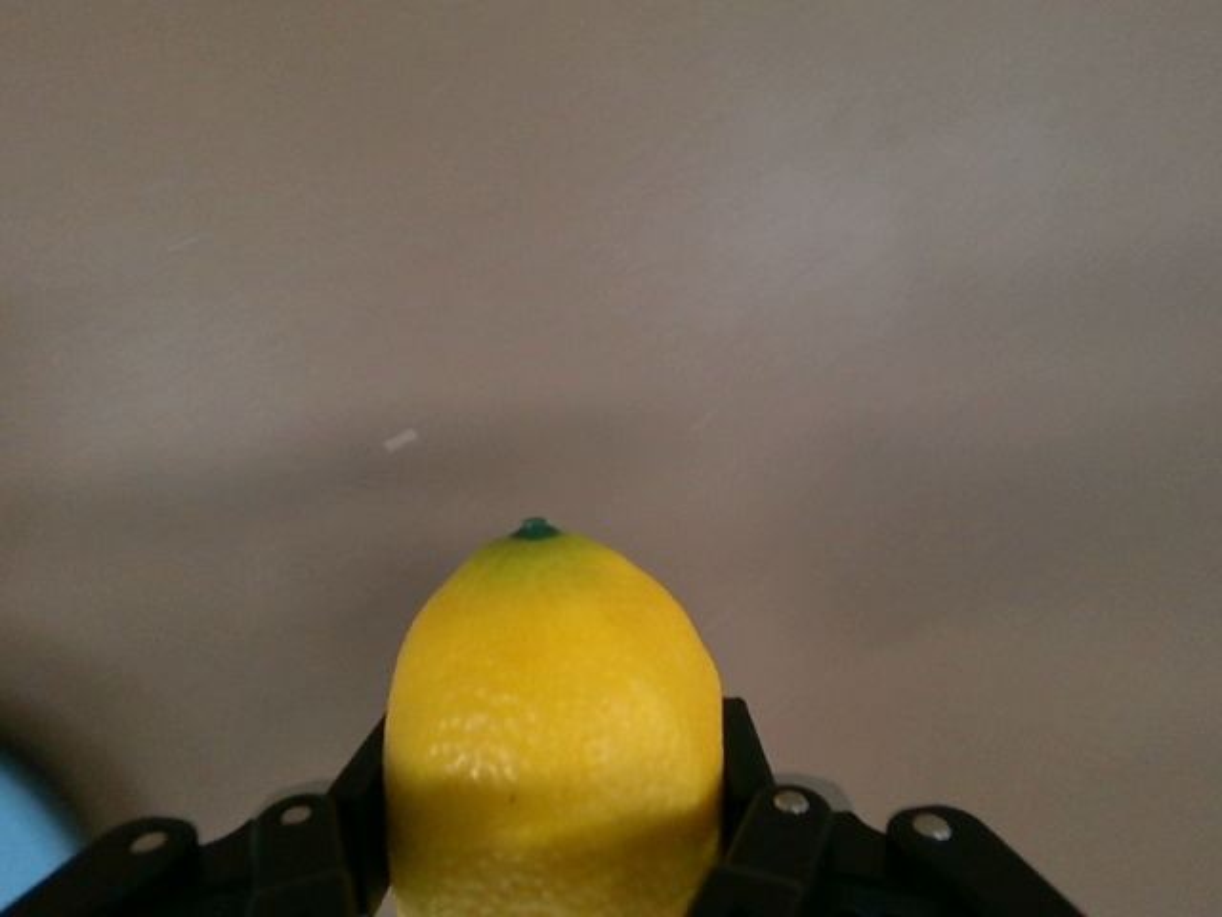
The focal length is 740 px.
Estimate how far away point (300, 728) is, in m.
0.310
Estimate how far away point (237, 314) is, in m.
0.282
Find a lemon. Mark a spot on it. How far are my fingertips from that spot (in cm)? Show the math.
Where the fingertips would meet: at (567, 730), depth: about 16.4 cm
Lemon: at (554, 711), depth: about 10.7 cm
Forward = object depth - fingertip depth = 10.7 - 16.4 = -5.7 cm
Right of the fingertips: about 0.2 cm
Down from the fingertips: about -2.3 cm
Straight-line distance = sqrt(forward^2 + right^2 + down^2) = sqrt((-5.7)^2 + 0.2^2 + (-2.3)^2) = 6.1 cm
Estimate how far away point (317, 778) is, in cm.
31.2
